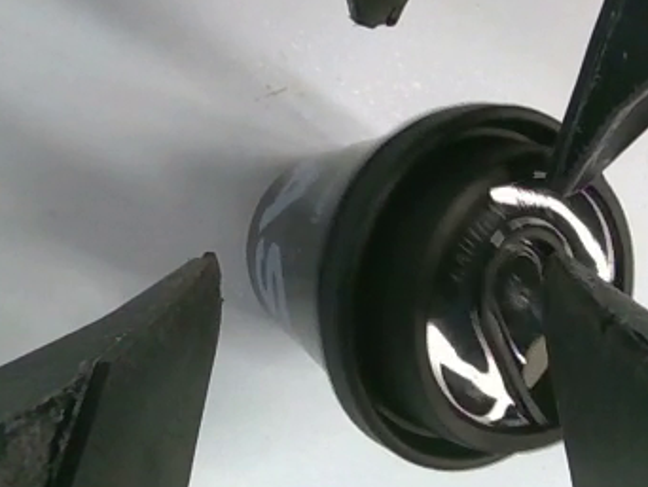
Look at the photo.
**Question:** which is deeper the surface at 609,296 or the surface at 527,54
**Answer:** the surface at 527,54

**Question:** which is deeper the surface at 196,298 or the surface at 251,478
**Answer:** the surface at 251,478

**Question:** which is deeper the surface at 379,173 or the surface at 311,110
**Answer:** the surface at 311,110

